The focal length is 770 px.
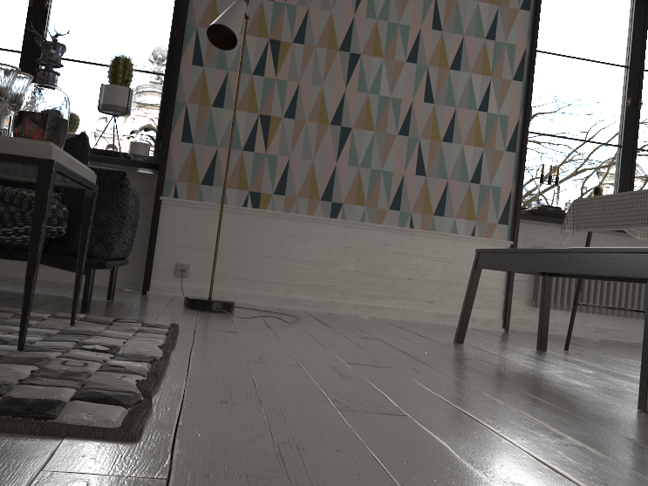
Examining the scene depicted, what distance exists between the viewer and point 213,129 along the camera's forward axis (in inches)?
190

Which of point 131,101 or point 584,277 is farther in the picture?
point 131,101

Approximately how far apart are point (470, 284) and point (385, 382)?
1.64 m

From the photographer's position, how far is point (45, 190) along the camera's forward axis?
1828mm

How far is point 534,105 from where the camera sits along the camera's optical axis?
37785mm

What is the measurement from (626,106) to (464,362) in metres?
3.40

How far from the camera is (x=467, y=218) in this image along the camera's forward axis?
5055 millimetres

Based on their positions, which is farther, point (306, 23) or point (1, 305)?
point (306, 23)

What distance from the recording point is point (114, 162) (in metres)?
4.73

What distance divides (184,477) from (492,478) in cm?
49

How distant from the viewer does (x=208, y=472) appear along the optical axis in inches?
41.7

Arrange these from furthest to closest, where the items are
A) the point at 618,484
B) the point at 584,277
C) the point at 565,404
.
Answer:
the point at 584,277
the point at 565,404
the point at 618,484

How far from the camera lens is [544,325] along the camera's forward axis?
3721 millimetres

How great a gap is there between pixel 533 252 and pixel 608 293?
273cm

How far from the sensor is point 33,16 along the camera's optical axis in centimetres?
487

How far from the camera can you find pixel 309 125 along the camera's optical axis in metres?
4.91

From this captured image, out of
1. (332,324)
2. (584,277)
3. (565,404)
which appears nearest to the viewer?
(565,404)

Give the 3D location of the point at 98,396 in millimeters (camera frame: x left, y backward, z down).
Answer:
(382, -1349, 260)

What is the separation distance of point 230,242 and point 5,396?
11.6ft

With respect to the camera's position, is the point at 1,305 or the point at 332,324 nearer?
the point at 1,305

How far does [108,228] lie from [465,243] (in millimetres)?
2610

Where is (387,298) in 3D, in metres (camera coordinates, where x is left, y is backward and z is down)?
(-0.41, -4.97, 0.36)

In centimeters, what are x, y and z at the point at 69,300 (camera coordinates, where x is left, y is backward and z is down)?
(117, -362, 26)
